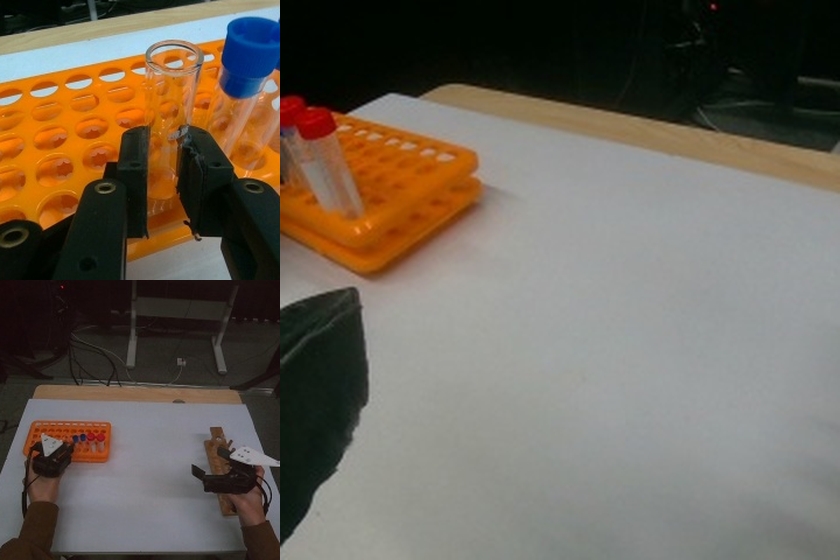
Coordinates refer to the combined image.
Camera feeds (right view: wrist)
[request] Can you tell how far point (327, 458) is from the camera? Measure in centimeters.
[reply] 7.5
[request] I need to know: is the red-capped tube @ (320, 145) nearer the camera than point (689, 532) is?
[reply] Nope
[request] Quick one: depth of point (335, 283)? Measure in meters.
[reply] 0.363
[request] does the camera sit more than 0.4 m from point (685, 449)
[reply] Nope
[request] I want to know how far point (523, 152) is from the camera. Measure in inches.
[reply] 19.0
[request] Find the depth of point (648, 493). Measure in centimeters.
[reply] 22.4
